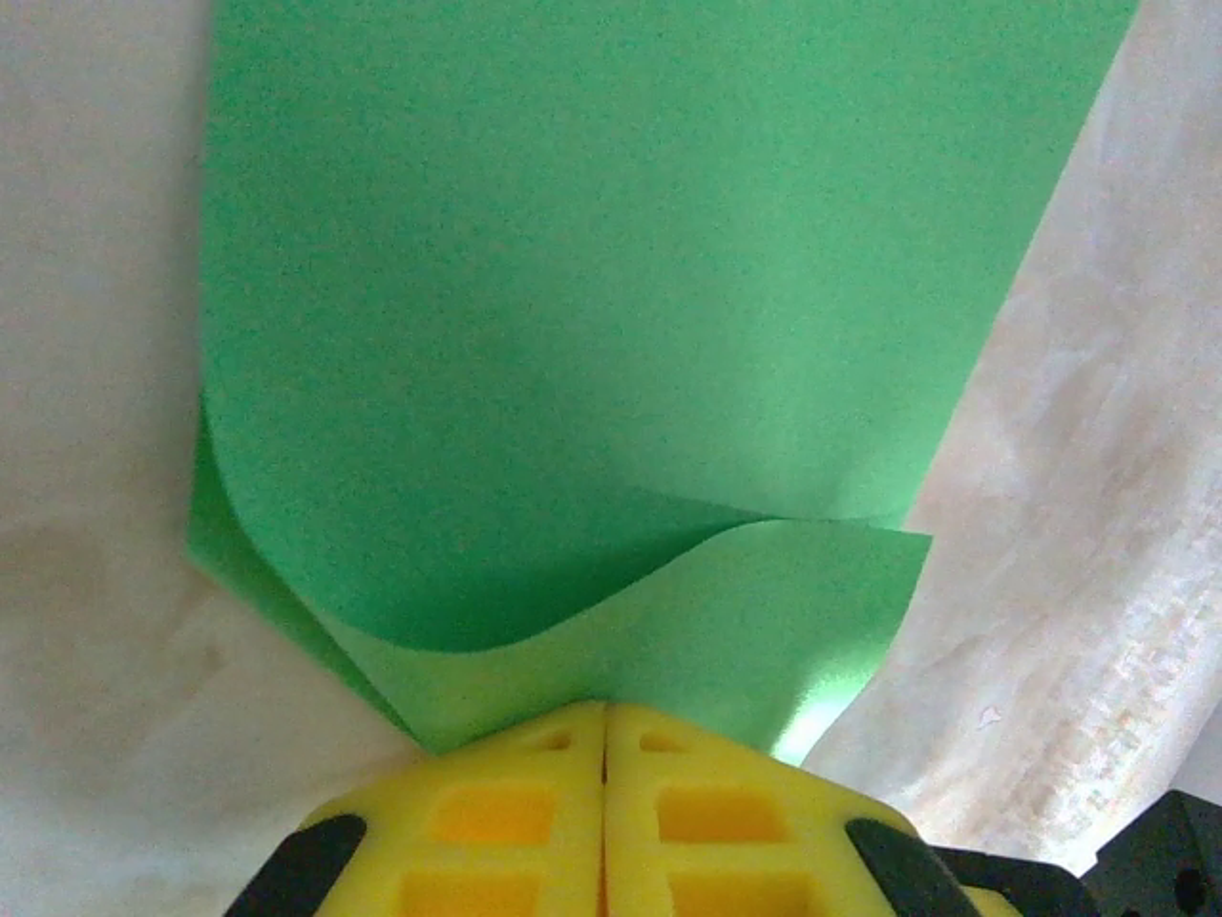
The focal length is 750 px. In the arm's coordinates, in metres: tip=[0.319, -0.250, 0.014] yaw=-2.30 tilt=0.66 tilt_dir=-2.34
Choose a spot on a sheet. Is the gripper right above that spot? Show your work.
Sheet: pixel (631, 306)
Where the gripper would land: (597, 731)
Error right in the image ≈ 0.003 m
Error up in the image ≈ 0.054 m
Image right, in the arm's axes = (cos(yaw), sin(yaw)) = (cos(-2.30), sin(-2.30)) = (-0.666, -0.746)
Image up, in the arm's axes = (-sin(yaw), cos(yaw)) = (0.746, -0.666)
Move = error right · image right + error up · image up = 0.003 · (-0.666, -0.746) + 0.054 · (0.746, -0.666) = (0.038, -0.038) m
Target = tip + move = (0.319, -0.250) + (0.038, -0.038) = (0.357, -0.288) m
Length of the move = √(0.038² + (-0.038)²) = 0.054 m
Lined up (within 0.02 m)? 0.054 ≥ 0.02, so no
